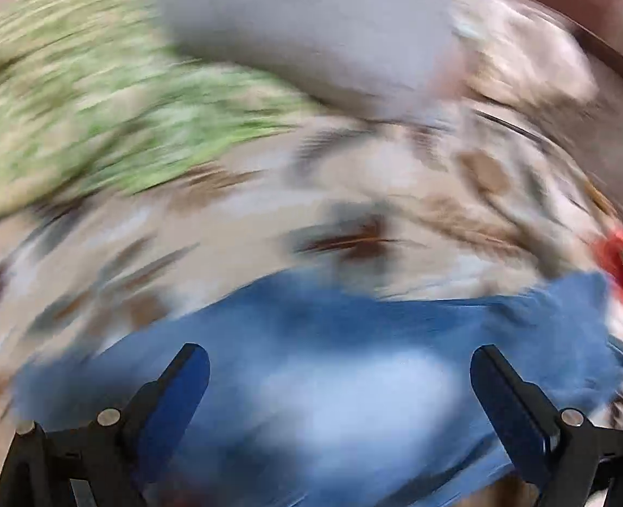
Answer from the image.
> is the grey pillow located at 301,22 behind the surface at 246,409 depth-wise
Write 1 for yes and 0 for no.
1
> is the surface at 239,122 behind the surface at 477,330 depth-wise
Write 1 for yes and 0 for no.
1
> is the surface at 423,29 behind the surface at 238,457 depth-wise
Write 1 for yes and 0 for no.
1
> is the surface at 55,267 behind the surface at 610,186 depth-wise
Write 1 for yes and 0 for no.
0
> What's the 3D distance the grey pillow located at 301,22 to the surface at 610,186?
about 70.7 cm
